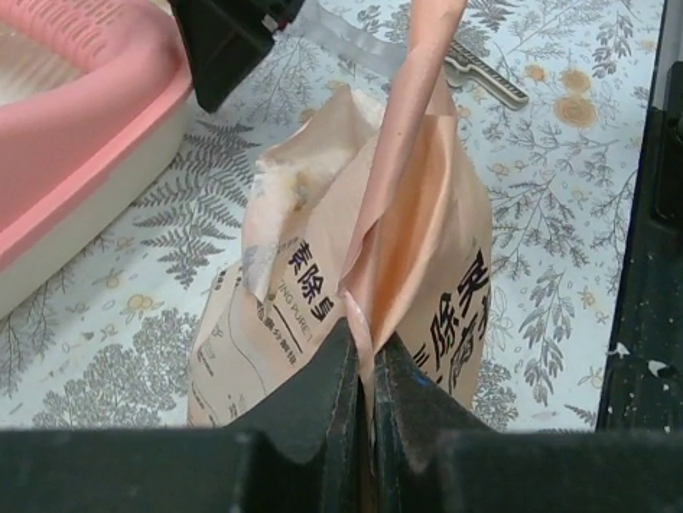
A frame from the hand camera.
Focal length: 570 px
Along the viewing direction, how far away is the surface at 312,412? The surface at 312,412 sits about 8.5 cm away.
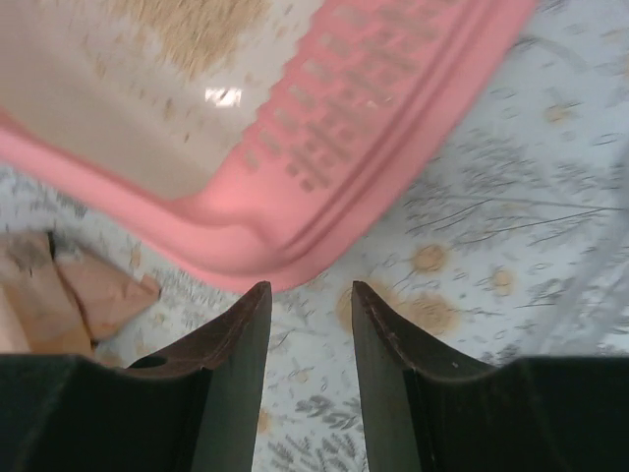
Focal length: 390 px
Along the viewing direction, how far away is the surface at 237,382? The surface at 237,382 sits about 8.5 cm away.
